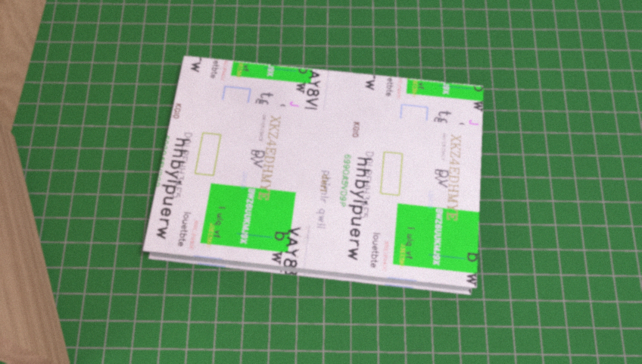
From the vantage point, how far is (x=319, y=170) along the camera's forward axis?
0.449 metres

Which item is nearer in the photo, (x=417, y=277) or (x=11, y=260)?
(x=11, y=260)

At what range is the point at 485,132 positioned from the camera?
478 mm

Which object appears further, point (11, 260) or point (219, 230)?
point (219, 230)

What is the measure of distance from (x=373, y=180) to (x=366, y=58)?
0.317ft

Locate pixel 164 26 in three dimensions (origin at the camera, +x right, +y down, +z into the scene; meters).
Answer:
(-0.106, -0.105, 0.507)

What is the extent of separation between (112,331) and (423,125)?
22.1 cm

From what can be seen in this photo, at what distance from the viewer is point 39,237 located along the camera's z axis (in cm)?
45.0

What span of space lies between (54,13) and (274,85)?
167 mm

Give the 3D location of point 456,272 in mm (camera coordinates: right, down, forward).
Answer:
(77, 51, 426)

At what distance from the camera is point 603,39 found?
0.505 meters

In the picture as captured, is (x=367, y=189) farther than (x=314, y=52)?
No

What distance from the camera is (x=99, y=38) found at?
503 millimetres

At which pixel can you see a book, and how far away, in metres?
[321, 175], 0.448 metres

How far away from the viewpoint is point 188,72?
18.67 inches

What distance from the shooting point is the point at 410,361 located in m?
0.423

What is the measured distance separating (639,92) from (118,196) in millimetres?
340

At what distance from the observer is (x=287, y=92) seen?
1.539 feet
